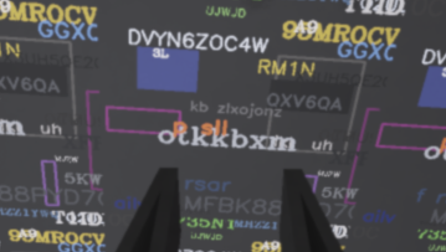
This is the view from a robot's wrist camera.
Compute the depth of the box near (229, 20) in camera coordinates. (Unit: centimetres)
13.9
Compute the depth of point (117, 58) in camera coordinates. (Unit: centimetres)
14.5
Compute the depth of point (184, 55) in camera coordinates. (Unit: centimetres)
14.5
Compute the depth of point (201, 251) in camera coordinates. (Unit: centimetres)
18.7
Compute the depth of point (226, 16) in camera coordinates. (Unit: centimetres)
13.8
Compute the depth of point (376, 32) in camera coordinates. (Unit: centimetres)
14.1
